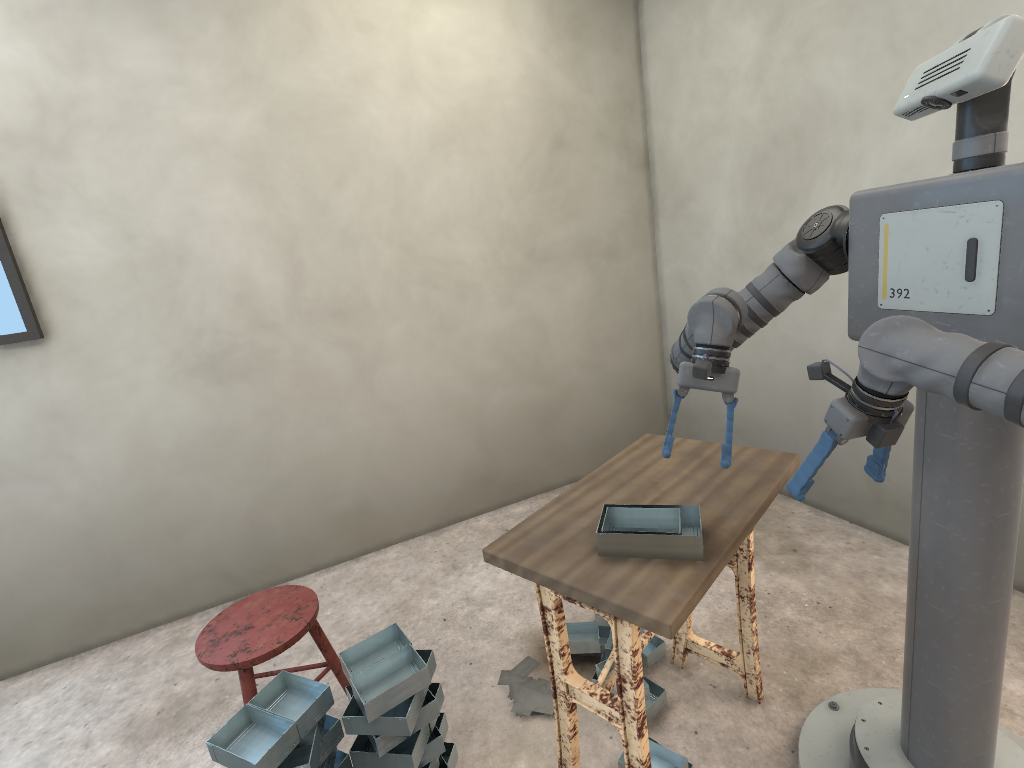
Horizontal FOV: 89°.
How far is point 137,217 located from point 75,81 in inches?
18.10

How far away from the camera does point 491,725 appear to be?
1.480 m

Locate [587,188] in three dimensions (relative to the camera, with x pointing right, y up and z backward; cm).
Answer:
(38.4, 99.5, -264.0)

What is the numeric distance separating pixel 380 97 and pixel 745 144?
1.559m

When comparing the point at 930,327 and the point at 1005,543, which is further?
the point at 1005,543

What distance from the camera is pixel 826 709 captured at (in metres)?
1.330

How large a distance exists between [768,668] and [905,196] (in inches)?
52.85

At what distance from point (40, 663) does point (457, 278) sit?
2.276 meters

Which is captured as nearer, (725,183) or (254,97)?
(254,97)

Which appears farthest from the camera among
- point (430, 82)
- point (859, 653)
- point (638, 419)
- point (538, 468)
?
point (638, 419)

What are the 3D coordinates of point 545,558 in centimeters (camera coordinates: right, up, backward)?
(6.2, -32.5, -96.7)

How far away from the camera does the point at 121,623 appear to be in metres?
2.110

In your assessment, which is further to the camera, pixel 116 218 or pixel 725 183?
pixel 725 183

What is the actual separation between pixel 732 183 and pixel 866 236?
1.585 meters

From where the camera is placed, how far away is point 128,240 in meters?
1.912

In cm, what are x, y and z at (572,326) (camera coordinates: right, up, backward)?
(31.9, 30.3, -273.8)

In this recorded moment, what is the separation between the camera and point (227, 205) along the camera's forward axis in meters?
2.020

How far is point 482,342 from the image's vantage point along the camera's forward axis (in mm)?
2546

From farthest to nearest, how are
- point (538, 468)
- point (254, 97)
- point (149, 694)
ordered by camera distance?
1. point (538, 468)
2. point (254, 97)
3. point (149, 694)

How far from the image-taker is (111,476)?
2.012 meters

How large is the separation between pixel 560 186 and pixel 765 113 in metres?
0.926

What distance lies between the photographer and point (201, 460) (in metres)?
2.130

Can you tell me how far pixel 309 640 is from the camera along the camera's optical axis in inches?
76.59
